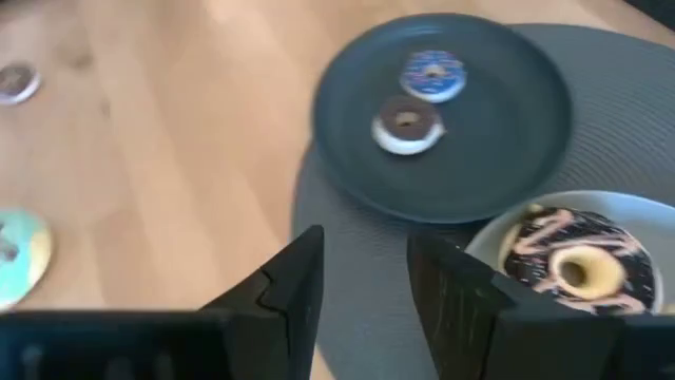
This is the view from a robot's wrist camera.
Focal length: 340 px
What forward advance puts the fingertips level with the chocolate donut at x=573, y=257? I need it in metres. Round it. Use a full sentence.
Moving straight along its axis, the tool tip reaches the level of the chocolate donut at x=573, y=257 after 0.08 metres.
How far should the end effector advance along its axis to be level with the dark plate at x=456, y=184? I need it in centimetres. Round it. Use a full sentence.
Ignoring sideways offset, the dark plate at x=456, y=184 is ahead of the fingertips along the gripper's axis by 14 centimetres.
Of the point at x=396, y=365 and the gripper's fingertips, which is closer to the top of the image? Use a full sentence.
The gripper's fingertips are closer to the top edge than the point at x=396, y=365.
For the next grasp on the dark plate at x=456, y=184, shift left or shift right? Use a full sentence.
The lateral correction needed for the dark plate at x=456, y=184 is to the right.
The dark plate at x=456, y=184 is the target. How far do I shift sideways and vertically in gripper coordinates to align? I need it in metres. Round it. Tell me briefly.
Shift 0.08 metres right and 0.03 metres down.
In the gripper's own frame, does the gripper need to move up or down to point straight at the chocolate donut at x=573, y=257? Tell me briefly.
Shift down.
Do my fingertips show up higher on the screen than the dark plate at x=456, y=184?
No.
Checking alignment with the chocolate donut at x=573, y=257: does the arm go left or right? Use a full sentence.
To line up with the chocolate donut at x=573, y=257, the gripper must shift right.
